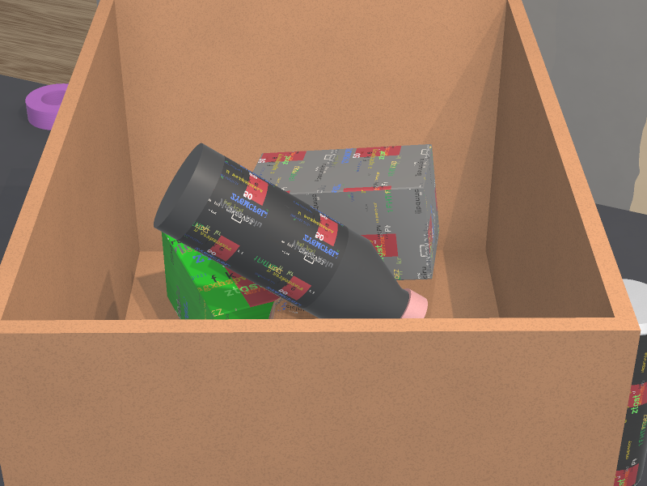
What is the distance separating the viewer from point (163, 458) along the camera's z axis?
0.596 meters

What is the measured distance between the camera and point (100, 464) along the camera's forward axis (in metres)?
0.598

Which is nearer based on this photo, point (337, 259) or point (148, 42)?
point (337, 259)

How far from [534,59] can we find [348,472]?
0.324 meters

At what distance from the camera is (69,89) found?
0.758 metres

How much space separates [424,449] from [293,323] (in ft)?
0.311

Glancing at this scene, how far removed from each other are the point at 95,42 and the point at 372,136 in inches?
9.16

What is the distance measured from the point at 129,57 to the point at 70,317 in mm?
257

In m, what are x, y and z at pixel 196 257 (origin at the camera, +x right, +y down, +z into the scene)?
(-0.091, 0.010, 0.878)

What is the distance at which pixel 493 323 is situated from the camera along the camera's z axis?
1.835 feet

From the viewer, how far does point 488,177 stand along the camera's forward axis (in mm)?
963

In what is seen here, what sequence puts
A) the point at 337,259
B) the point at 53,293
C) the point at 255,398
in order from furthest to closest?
1. the point at 337,259
2. the point at 53,293
3. the point at 255,398

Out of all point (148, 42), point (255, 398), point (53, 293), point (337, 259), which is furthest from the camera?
point (148, 42)

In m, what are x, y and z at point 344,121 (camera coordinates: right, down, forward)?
(0.016, -0.092, 0.935)

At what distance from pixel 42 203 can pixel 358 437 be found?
0.209 metres

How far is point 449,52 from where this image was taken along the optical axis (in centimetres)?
90.4

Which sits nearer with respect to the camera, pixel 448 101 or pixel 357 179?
pixel 357 179

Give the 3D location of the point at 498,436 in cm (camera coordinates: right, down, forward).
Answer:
(8.4, 9.2, 58.9)

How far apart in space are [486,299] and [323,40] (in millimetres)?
232

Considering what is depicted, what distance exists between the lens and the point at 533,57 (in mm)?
795

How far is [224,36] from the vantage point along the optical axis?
0.896 metres

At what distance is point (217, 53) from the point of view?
0.904 meters
